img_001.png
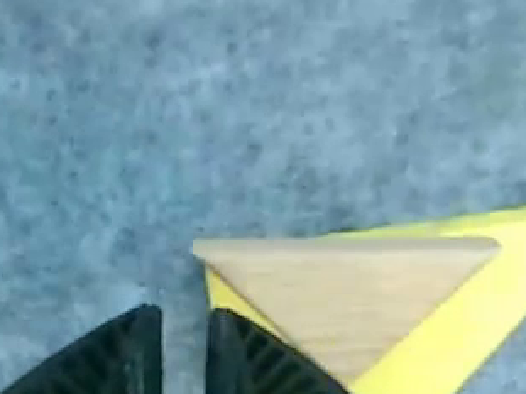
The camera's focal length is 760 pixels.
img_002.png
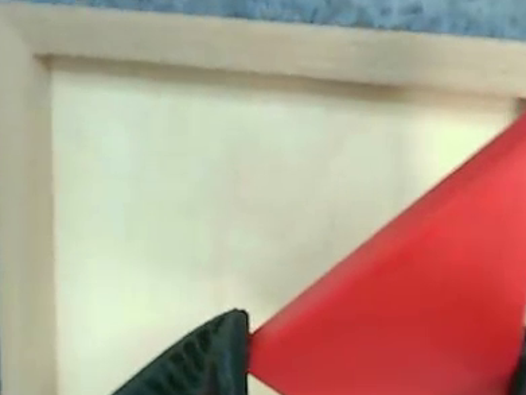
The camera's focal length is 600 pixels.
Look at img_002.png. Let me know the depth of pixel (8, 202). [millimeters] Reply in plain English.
The depth of pixel (8, 202) is 137mm.
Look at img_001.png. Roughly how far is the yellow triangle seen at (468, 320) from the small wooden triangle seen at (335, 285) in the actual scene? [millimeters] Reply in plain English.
The segment joining the yellow triangle seen at (468, 320) and the small wooden triangle seen at (335, 285) has a length of 25mm.
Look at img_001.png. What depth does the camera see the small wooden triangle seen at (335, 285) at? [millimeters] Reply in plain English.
The picture puts the small wooden triangle seen at (335, 285) at a depth of 130mm.
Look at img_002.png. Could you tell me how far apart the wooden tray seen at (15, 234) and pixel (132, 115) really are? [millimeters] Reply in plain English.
Going straight from the wooden tray seen at (15, 234) to pixel (132, 115) covers 37mm.
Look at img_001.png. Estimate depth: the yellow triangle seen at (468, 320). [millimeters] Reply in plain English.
The yellow triangle seen at (468, 320) has a depth from the camera of 136mm.
